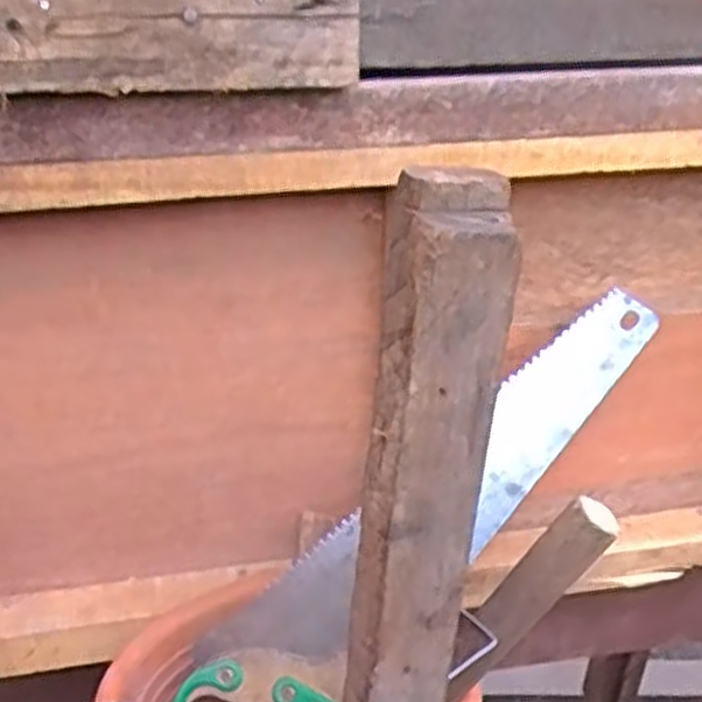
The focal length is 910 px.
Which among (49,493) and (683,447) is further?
(683,447)

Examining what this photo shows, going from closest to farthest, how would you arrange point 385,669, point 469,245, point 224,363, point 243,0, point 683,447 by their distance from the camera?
point 469,245 < point 385,669 < point 243,0 < point 224,363 < point 683,447

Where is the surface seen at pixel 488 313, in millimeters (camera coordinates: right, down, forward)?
(59, -15, 405)

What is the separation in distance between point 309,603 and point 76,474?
22.4 centimetres

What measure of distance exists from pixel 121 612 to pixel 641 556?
471mm

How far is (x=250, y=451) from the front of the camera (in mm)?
767

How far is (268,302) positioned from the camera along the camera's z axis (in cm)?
71.6

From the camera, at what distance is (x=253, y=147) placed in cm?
61.4

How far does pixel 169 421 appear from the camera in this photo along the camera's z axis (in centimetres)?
74.2

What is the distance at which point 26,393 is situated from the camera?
27.87 inches

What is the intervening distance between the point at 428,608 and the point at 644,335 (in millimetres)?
351

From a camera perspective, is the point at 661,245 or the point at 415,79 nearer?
the point at 415,79

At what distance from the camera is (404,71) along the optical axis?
0.63m

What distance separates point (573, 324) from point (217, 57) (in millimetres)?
347

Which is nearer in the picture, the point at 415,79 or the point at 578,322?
the point at 415,79

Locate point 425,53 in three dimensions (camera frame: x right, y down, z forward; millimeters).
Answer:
(48, -194, 634)

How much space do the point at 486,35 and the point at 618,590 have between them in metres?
0.52

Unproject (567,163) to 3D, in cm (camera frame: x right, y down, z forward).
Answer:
(15.2, -13.0, 67.6)

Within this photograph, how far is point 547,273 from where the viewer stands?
0.76m

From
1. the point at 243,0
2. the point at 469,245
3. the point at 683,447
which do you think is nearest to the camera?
the point at 469,245

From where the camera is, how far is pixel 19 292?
66.3cm

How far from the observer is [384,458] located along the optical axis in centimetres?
44.8

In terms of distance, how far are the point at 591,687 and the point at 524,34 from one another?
47.36 inches
